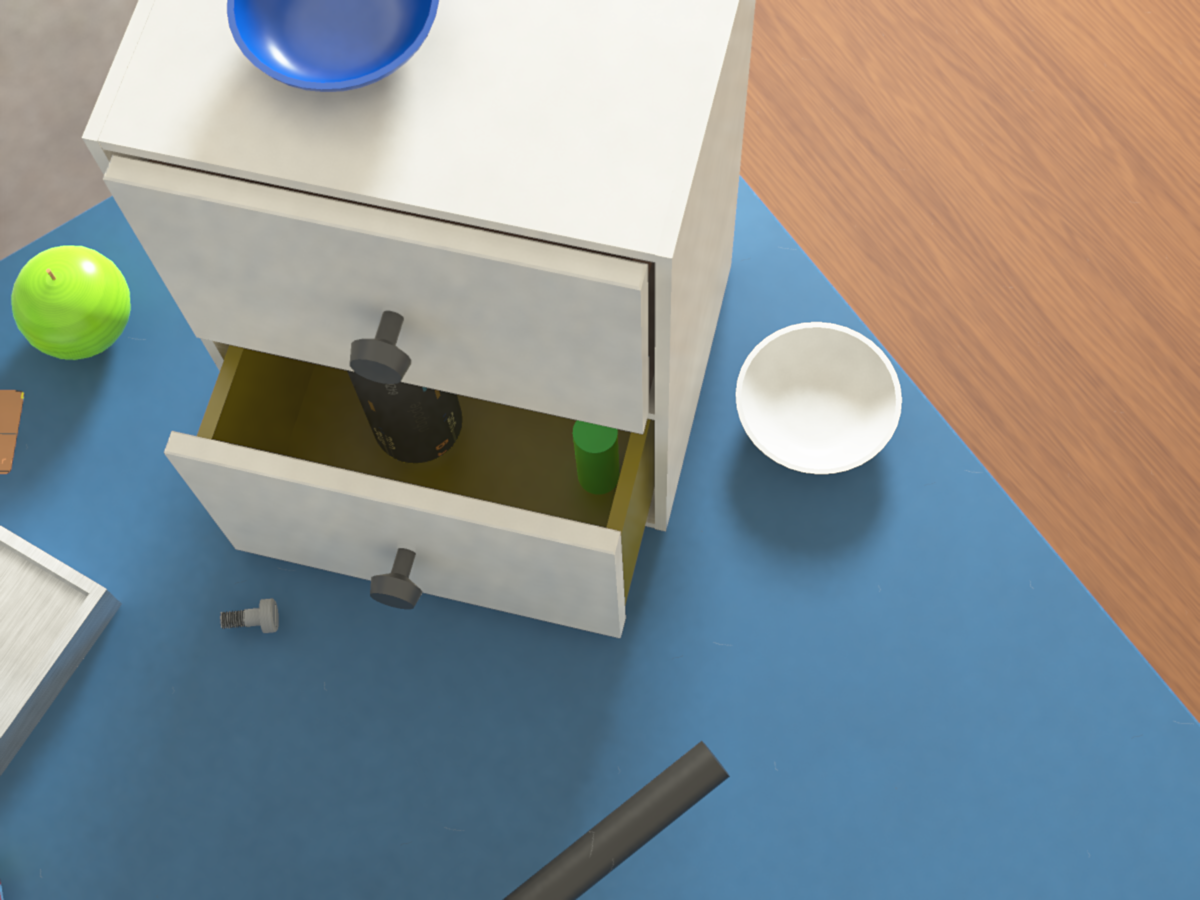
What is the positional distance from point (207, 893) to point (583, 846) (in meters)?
0.235

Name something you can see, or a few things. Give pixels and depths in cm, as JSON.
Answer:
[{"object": "bolt", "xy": [253, 617], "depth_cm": 93.9}, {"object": "bowl", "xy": [818, 398], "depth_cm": 98.8}]

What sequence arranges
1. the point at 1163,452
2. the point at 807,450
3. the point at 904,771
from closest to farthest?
1. the point at 904,771
2. the point at 807,450
3. the point at 1163,452

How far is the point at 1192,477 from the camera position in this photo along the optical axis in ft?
5.767

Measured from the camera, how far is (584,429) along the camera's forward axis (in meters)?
0.908

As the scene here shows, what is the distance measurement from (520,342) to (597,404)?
2.44 inches

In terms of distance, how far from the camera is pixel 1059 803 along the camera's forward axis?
2.958 ft

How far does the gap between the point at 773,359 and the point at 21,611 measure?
460 mm

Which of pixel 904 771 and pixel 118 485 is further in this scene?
pixel 118 485

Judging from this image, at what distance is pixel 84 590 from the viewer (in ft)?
3.060

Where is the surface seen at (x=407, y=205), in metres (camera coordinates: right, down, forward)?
(-0.077, -0.098, 0.669)

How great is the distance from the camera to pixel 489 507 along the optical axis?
802 millimetres

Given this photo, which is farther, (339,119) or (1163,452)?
(1163,452)

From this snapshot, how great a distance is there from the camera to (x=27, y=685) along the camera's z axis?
912 millimetres

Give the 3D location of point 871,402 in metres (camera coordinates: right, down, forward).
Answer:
(0.160, -0.028, 0.982)

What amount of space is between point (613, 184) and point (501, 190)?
1.77 inches

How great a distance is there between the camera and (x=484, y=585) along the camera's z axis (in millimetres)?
901

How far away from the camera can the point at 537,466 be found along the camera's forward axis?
38.26 inches
